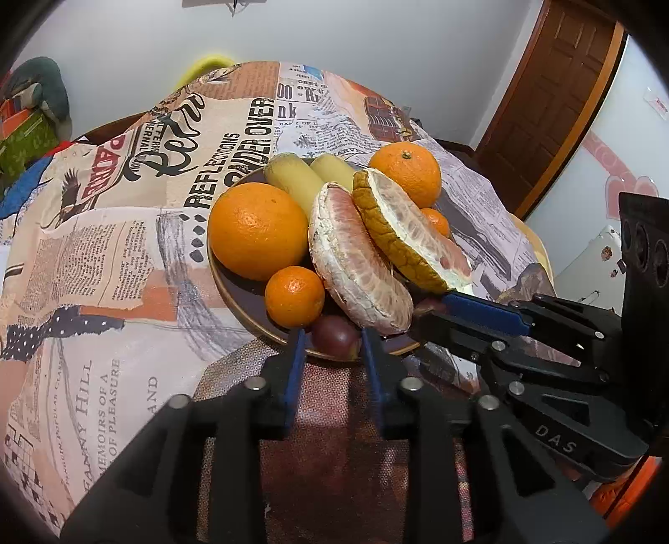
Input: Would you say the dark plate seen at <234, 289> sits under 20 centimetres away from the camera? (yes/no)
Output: yes
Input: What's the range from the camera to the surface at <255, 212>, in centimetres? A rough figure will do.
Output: The surface at <255, 212> has a depth from the camera of 13 centimetres.
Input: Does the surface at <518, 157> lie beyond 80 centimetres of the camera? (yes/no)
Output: yes
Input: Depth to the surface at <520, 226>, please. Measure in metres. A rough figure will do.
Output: From the lens, the surface at <520, 226> is about 0.34 metres away.
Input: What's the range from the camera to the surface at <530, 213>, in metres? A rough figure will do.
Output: The depth of the surface at <530, 213> is 1.07 metres.
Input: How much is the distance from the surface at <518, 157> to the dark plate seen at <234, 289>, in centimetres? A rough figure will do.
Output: The direct distance between the surface at <518, 157> and the dark plate seen at <234, 289> works out to 225 centimetres.
